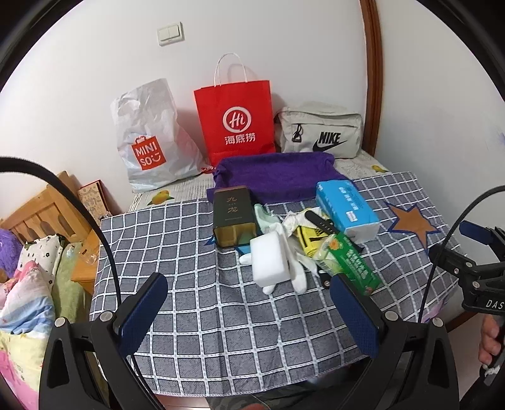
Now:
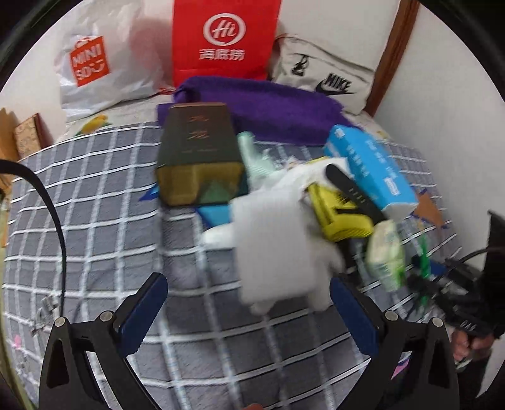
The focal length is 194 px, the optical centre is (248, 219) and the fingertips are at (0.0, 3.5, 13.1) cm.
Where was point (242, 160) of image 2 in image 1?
[256, 220]
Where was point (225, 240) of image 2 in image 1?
[249, 261]
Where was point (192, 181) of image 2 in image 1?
[233, 233]
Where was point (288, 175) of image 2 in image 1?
[281, 224]
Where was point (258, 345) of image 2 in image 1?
[266, 310]
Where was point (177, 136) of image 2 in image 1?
[222, 211]
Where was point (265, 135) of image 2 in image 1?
[274, 199]
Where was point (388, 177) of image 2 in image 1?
[350, 210]
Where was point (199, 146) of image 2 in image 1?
[234, 216]
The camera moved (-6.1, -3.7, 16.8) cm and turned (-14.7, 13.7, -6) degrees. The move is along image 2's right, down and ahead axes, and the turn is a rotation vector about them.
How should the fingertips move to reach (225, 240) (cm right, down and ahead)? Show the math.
In image 1: (249, 261)
Lens distortion: small
With the camera's turn undone = (249, 261) rotated by (14.7, -13.7, 6) degrees = (200, 208)
Shift in y = 208 − 240 = -32 px
Pixels from centre = 208 − 219 = -11 px
Depth = (focal length × move down − pixels from centre × move ahead) ÷ shift = (194 × (-3.7) − (-11) × 16.8) ÷ (-32) = (-717.8 − (-184.8)) ÷ (-32) = -533 ÷ (-32) = 16.7 cm
Right of the camera = (x − centre x) × depth ÷ focal length = (225 − 248) × 16.7 ÷ 194 = -2.0 cm
Down from the camera = (y − centre y) × depth ÷ focal length = (240 − 219) × 16.7 ÷ 194 = 1.8 cm
From the fingertips = (right, down, depth) − fingertips = (-2.0, 1.8, 16.7) − (0.0, 3.5, 13.1) = (-2.0, -1.7, 3.6) cm
Between the fingers? no
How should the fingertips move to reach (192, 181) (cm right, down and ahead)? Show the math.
In image 1: (233, 233)
Lens distortion: small
With the camera's turn undone = (233, 233) rotated by (14.7, -13.7, 6) degrees = (185, 178)
Shift in x = 185 − 192 = -7 px, too small to triangulate
Estimated depth ≈ 16.4 cm
Right of the camera ≈ -4.9 cm
Down from the camera ≈ -3.4 cm
From the fingertips = (right, down, depth) − fingertips = (-4.9, -3.4, 16.4) − (0.0, 3.5, 13.1) = (-4.9, -6.9, 3.3) cm
Between the fingers? no
